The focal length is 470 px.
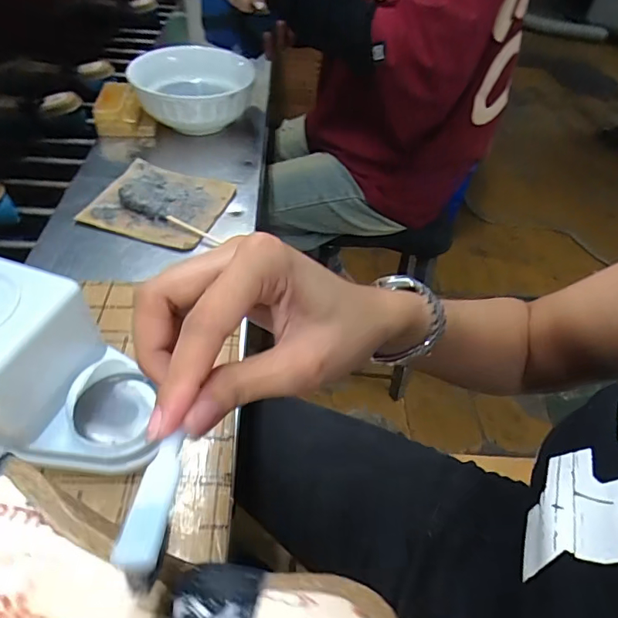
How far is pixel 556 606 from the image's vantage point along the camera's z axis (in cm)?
19.7

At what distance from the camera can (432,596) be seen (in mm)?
370

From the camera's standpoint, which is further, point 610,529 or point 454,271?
point 454,271

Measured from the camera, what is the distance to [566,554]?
0.204 meters

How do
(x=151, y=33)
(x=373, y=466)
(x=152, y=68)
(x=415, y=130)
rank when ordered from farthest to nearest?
(x=151, y=33) → (x=152, y=68) → (x=415, y=130) → (x=373, y=466)

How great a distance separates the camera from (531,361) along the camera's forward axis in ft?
1.223

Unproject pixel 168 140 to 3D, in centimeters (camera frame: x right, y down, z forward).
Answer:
(-21.0, -25.2, 69.9)

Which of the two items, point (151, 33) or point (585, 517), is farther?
point (151, 33)

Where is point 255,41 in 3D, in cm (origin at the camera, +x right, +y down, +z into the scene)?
(-8.9, -44.4, 77.5)

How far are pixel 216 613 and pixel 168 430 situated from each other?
6.3 cm

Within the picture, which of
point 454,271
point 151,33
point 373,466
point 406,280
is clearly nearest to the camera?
point 406,280

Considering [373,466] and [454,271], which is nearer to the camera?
[373,466]

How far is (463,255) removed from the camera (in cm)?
182.9

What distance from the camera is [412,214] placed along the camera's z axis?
0.865 m

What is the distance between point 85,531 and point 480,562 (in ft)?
0.970

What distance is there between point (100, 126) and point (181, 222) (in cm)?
26.3

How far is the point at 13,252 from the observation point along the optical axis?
0.581 m

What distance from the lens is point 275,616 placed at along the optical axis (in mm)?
157

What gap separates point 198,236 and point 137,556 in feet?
1.418

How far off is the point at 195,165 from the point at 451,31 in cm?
36.0

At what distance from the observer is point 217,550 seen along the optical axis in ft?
1.031

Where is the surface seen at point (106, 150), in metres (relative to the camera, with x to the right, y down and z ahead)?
(-0.299, -0.235, 0.690)

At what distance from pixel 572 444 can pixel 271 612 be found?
172mm
